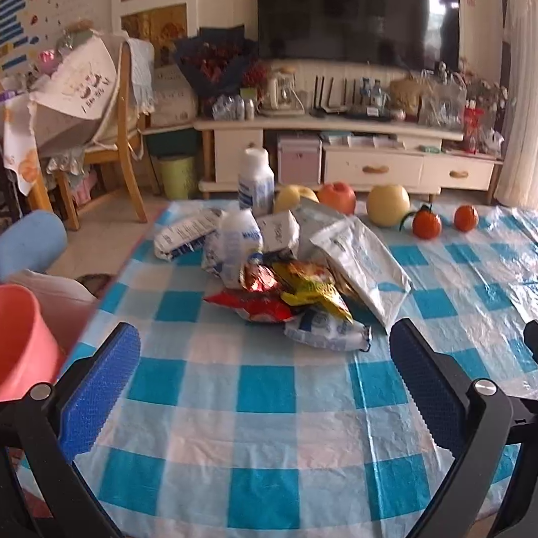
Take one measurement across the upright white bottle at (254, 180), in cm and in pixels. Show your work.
True size ~ 6.0 cm
Endpoints: (238, 180), (274, 182)
Size in the image = sqrt((274 - 238)**2 + (182 - 180)**2) = 36 px
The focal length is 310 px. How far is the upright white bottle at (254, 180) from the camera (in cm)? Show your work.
Distance from the camera = focal length * true size / size in the image = 310 * 6.0 / 36 = 51.7 cm
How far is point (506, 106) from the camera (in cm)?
137.5
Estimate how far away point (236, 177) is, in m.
1.577
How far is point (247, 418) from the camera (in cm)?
24.8
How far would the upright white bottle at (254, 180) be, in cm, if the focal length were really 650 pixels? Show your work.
Distance from the camera = focal length * true size / size in the image = 650 * 6.0 / 36 = 108.3 cm
